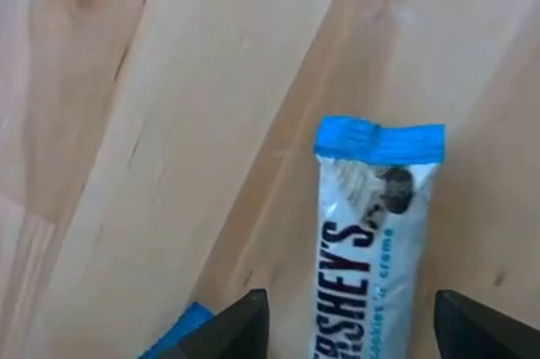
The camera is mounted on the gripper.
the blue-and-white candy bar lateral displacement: right: 3 millimetres
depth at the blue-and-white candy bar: 108 millimetres
